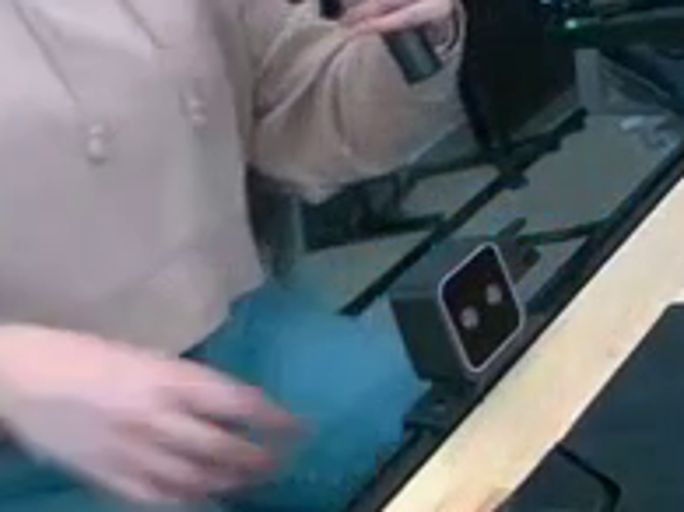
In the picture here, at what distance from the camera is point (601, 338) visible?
0.473 m

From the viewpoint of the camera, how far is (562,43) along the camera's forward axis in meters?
0.895

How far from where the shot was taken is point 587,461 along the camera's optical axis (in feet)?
0.235

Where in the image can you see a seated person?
(5, 113)

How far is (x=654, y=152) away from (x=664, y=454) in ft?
1.906

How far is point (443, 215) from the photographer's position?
299.3 cm

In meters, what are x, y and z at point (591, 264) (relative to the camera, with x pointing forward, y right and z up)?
(0.534, 0.118, -0.005)

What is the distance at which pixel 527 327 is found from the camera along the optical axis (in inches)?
19.36

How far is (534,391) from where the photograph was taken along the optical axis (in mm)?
456

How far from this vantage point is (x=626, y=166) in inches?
24.54

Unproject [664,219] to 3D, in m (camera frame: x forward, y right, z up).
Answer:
(0.553, 0.161, 0.017)

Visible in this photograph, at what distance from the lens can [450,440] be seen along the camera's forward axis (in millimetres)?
448
